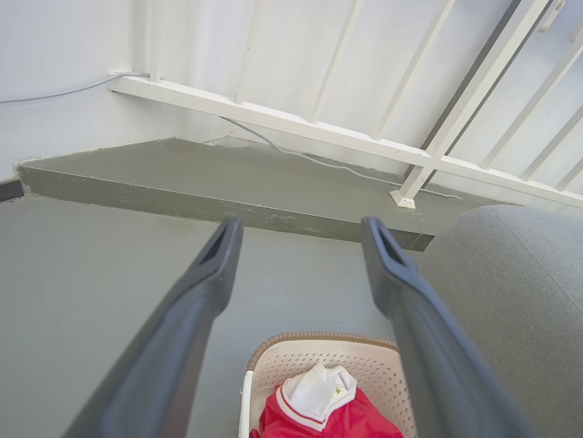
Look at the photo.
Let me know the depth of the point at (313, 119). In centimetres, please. That's 71.7 centimetres.
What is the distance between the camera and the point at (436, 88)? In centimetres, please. The depth is 88.9 centimetres.
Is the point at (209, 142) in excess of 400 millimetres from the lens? Yep
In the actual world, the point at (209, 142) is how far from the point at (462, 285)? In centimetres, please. I get 74.6 centimetres.
